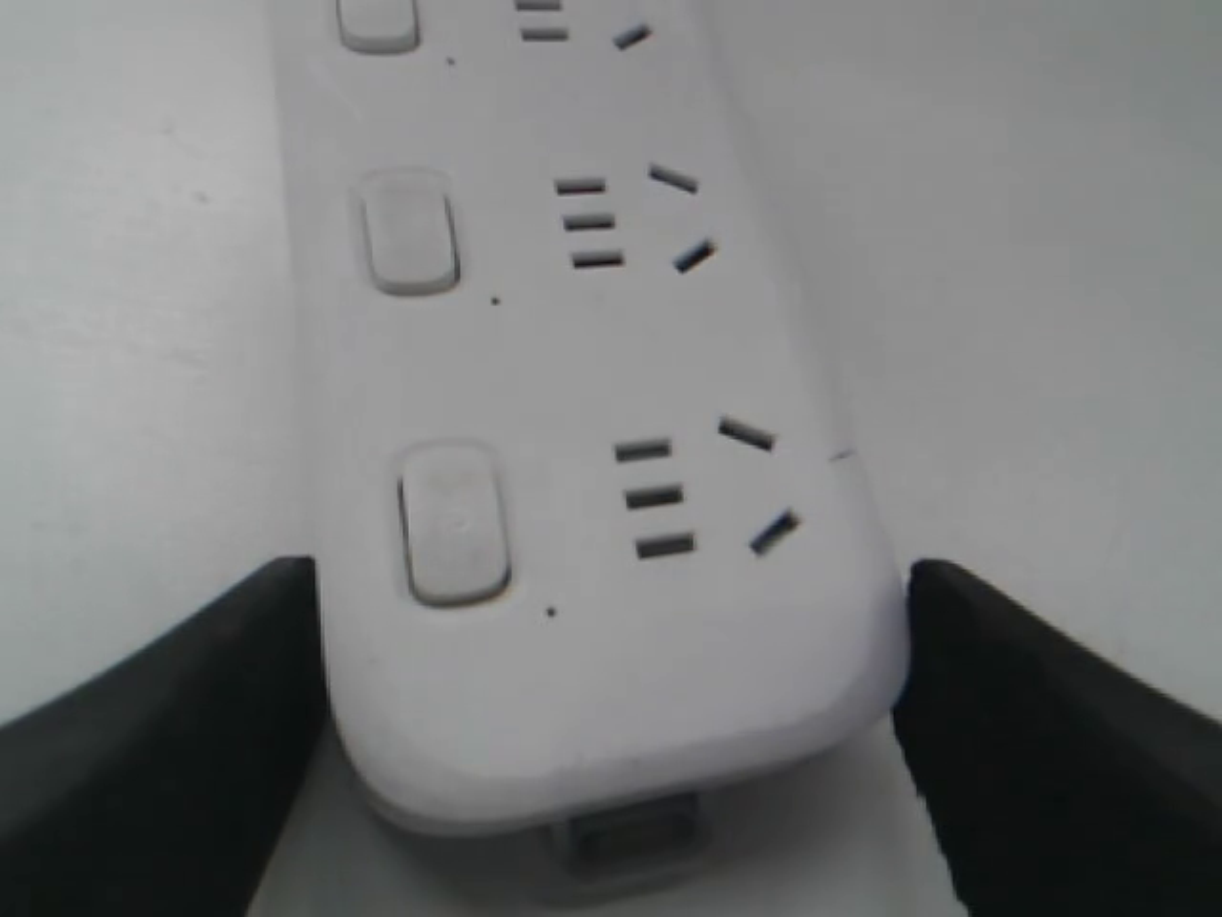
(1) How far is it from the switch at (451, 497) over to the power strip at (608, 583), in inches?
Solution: I'd say 0.8 inches.
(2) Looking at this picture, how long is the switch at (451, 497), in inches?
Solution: I'd say 0.8 inches.
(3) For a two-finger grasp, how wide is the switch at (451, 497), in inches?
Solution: roughly 0.4 inches
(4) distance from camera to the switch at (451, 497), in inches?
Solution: It's about 4.4 inches away.
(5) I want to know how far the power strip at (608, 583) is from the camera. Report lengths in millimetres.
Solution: Looks like 110 millimetres.
